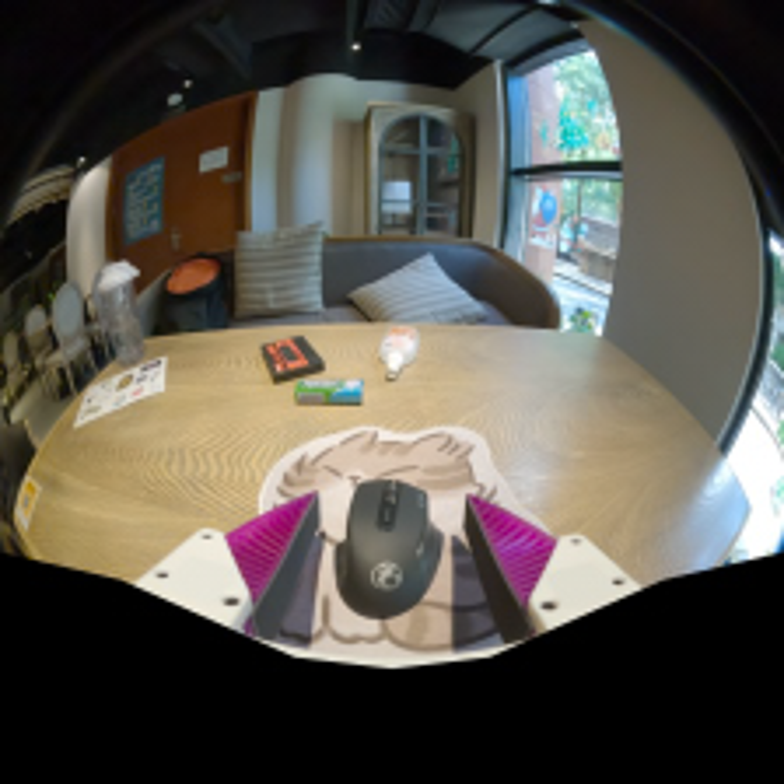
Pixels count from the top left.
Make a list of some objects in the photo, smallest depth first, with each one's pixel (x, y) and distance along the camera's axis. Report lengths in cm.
cartoon mouse pad: [456, 614]; 16.5 cm
black computer mouse: [386, 561]; 17.2 cm
green blue box: [313, 390]; 37.0 cm
black red box: [285, 358]; 44.7 cm
white plastic bottle: [397, 351]; 45.9 cm
black backpack: [204, 306]; 108.4 cm
striped pillow: [278, 271]; 122.0 cm
striped pillow: [418, 292]; 122.4 cm
gray sofa: [509, 295]; 126.9 cm
wooden glass cabinet: [418, 155]; 178.3 cm

